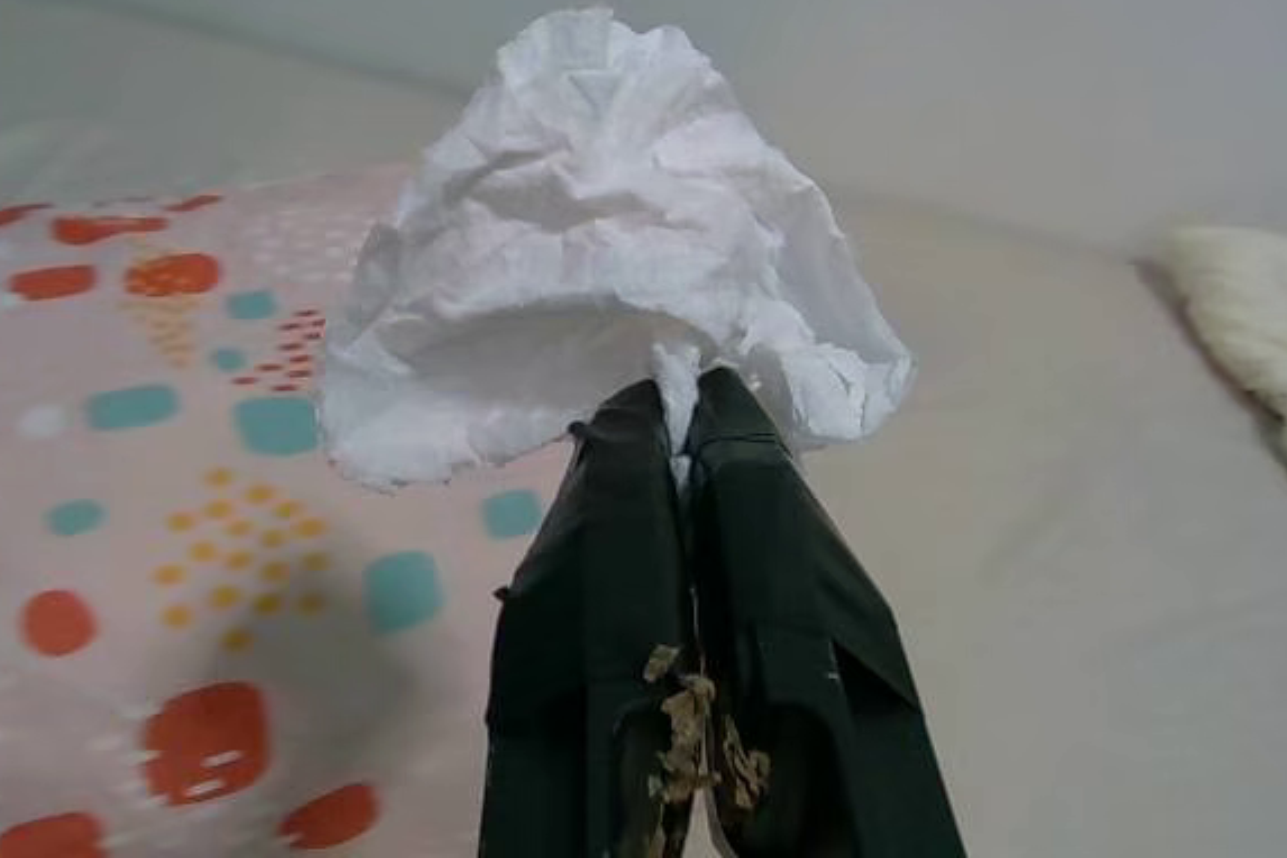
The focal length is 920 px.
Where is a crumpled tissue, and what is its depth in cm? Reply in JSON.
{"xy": [614, 263], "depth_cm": 11.5}
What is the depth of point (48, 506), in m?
0.278
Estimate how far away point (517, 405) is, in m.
0.124
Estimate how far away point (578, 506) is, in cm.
7.7
